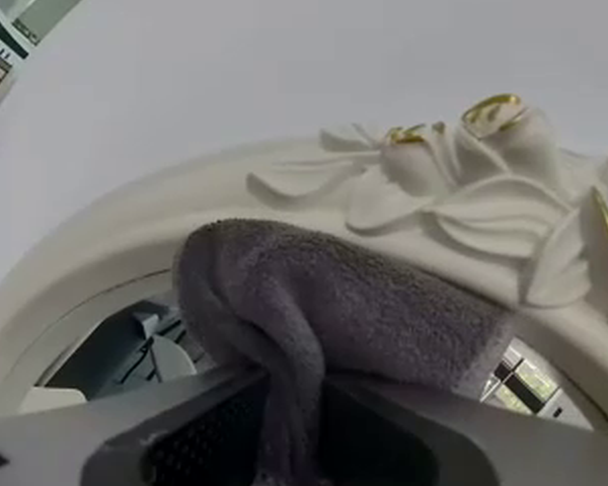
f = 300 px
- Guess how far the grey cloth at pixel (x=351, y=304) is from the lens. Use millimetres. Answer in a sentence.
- The grey cloth at pixel (x=351, y=304) sits about 96 millimeters away.
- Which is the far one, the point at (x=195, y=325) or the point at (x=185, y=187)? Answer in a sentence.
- The more distant is the point at (x=185, y=187).
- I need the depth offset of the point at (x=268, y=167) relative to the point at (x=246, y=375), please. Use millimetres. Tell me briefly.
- Roughly 24 millimeters farther from the camera.
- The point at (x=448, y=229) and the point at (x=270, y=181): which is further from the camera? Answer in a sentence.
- It would be the point at (x=270, y=181).
